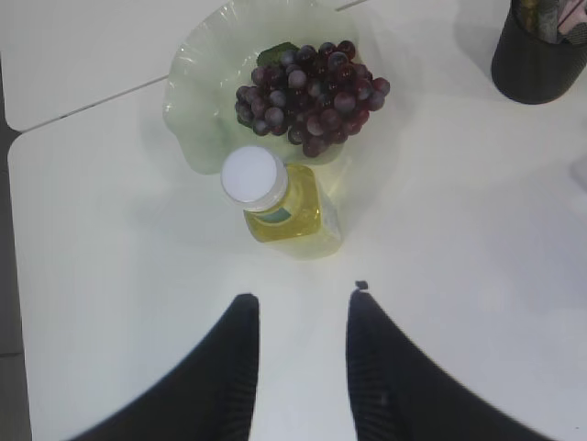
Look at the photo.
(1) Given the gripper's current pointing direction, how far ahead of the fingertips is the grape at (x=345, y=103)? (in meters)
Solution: 0.299 meters
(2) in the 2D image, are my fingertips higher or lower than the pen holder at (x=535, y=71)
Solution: lower
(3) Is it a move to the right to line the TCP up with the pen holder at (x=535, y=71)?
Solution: yes
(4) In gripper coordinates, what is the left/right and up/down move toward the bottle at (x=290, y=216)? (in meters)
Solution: left by 0.007 meters and down by 0.049 meters
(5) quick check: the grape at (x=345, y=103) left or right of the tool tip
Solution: right
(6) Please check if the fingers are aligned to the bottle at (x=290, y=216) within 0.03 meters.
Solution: no
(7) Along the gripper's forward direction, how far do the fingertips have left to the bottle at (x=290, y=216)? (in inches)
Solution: 8.0 inches
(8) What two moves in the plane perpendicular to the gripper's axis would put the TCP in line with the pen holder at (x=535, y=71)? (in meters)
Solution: right by 0.207 meters and up by 0.043 meters
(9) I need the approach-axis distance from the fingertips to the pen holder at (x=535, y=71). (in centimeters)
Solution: 31.8 centimeters
